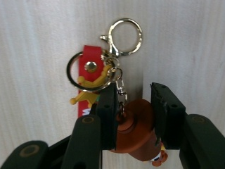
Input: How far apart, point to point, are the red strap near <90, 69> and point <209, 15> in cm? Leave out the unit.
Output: 8.9
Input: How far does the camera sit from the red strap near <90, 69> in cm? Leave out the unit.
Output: 9.9
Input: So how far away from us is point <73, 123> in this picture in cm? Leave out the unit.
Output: 12.1
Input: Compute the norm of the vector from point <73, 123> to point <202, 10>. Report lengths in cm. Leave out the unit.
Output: 12.3
